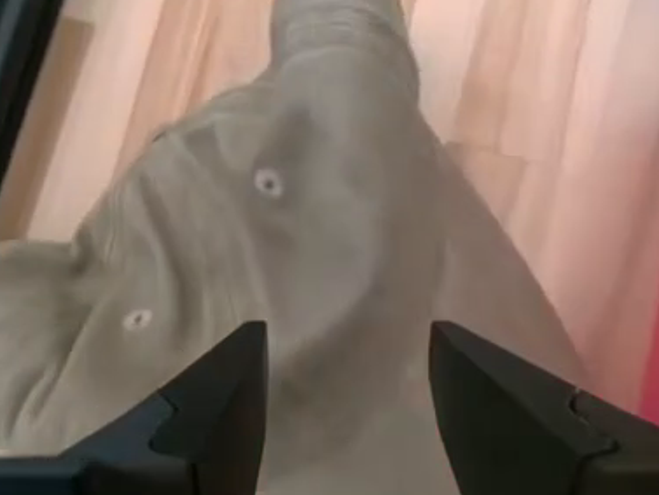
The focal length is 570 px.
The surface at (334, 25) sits 15 centimetres from the camera.
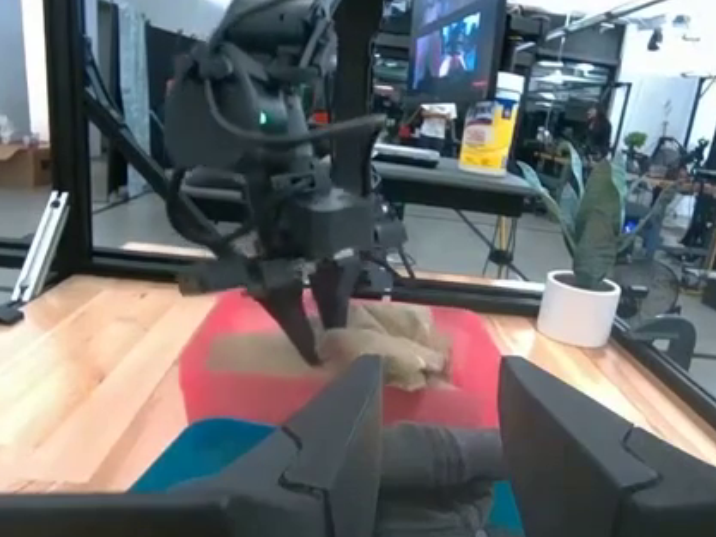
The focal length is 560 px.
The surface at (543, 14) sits 490 centimetres from the camera.
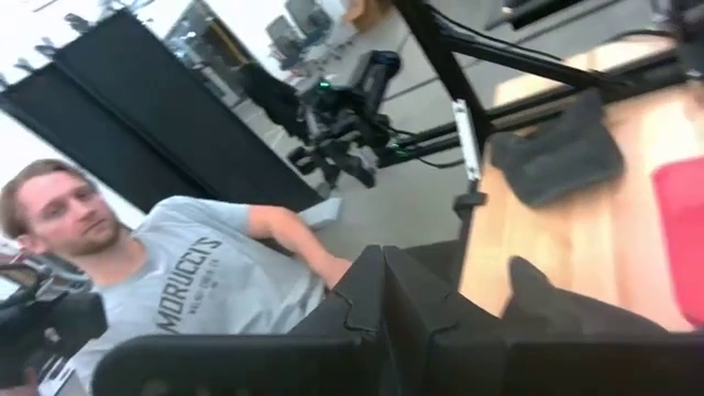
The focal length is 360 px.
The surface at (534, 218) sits 54 centimetres from the camera.
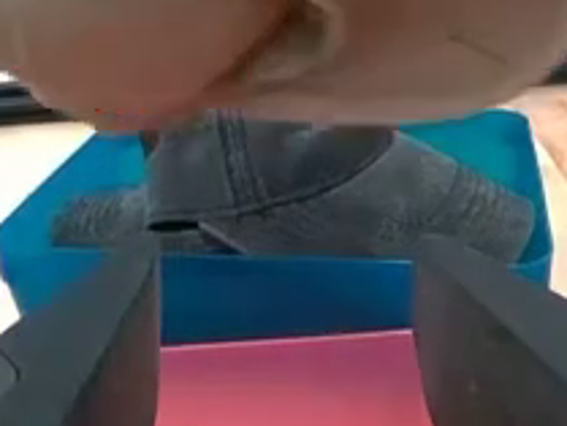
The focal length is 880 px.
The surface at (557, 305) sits 9 centimetres from the camera.
